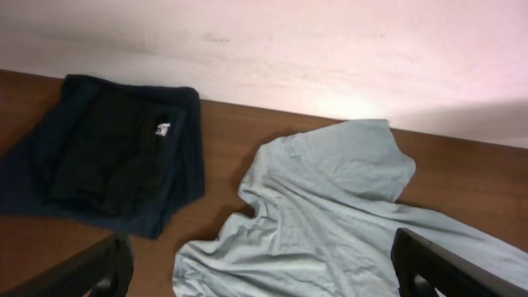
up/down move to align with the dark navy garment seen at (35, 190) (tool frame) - Down: 154 mm.
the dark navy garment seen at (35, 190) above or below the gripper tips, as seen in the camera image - Above.
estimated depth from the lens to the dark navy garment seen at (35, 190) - 388 mm.
